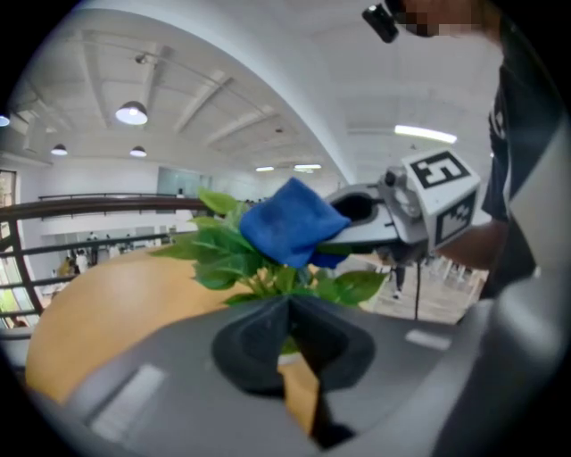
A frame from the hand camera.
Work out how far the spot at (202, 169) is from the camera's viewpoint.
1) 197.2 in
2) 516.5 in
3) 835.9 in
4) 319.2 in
1
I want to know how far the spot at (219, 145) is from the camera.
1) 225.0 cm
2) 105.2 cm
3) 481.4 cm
3
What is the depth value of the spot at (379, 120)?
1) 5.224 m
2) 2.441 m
2
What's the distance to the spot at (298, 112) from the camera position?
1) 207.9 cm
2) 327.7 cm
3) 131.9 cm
3
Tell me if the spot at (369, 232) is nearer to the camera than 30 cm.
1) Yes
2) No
1
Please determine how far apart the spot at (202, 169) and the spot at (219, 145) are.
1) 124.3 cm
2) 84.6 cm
1
